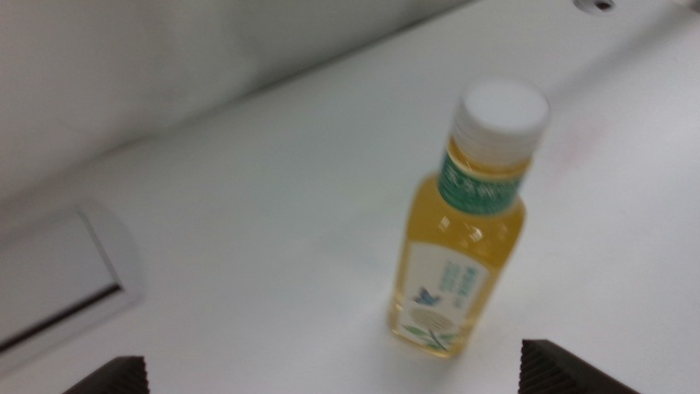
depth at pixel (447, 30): 51.1 cm
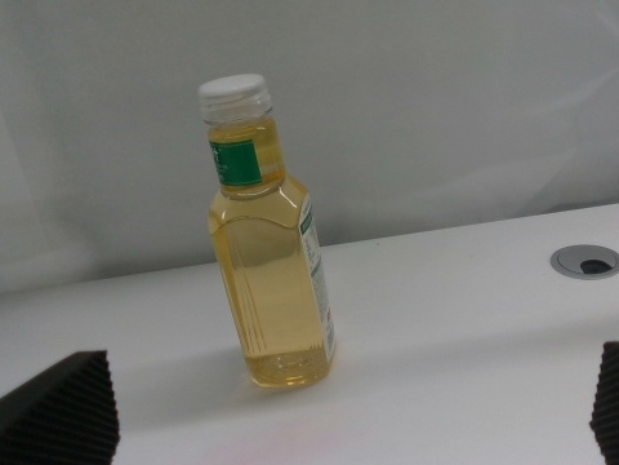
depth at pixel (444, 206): 60.0 cm
